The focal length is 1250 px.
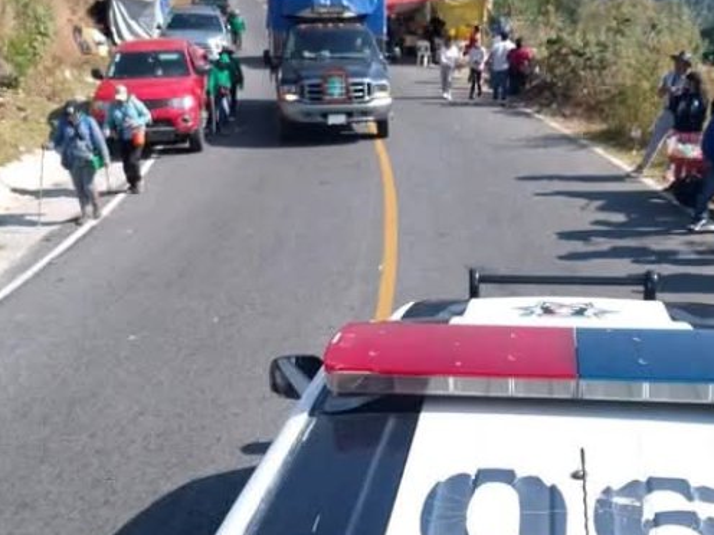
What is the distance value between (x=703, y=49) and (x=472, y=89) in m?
6.70

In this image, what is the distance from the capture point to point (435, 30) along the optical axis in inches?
1576

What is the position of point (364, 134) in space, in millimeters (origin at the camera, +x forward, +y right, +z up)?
(22559, 143, 2414)

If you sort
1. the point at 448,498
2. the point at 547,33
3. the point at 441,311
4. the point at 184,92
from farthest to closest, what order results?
the point at 547,33
the point at 184,92
the point at 441,311
the point at 448,498

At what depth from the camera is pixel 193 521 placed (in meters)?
6.16

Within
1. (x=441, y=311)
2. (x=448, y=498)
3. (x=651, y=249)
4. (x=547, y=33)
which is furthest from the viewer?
(x=547, y=33)

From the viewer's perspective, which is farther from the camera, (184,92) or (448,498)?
(184,92)

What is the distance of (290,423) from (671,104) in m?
13.4

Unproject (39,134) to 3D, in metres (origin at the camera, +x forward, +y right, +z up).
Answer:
(20.81, -5.30, 2.22)

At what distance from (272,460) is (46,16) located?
22927 mm

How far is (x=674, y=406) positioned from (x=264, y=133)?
20715 millimetres

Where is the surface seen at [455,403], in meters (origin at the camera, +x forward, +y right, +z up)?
(3.22, 0.25, -0.35)

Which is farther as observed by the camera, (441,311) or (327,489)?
(441,311)

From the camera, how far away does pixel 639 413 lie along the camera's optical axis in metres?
3.14

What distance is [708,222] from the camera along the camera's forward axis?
13812 mm

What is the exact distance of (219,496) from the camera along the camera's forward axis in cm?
648

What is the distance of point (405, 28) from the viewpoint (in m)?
42.5

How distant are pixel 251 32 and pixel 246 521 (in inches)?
2209

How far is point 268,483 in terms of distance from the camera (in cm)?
303

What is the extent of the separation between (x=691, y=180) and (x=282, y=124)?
8.79 m

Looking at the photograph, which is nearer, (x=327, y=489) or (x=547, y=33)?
(x=327, y=489)

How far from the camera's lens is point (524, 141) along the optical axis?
69.1 feet

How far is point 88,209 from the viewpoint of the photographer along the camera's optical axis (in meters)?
15.0
